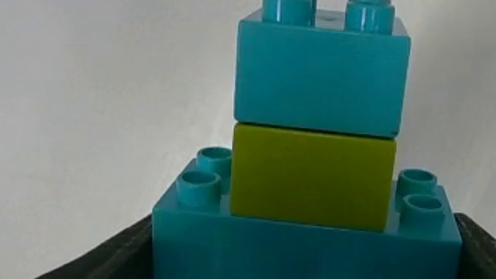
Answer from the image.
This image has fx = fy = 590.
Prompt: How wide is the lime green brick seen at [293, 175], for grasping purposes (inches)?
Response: ~0.7 inches

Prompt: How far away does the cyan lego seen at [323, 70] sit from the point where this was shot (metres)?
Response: ~0.108 metres

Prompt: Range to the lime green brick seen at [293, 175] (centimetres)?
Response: ~11.4 centimetres

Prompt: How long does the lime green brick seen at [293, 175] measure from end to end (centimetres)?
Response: ~3.0 centimetres

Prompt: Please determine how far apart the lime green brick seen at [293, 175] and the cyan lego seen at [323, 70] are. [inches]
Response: ~0.8 inches

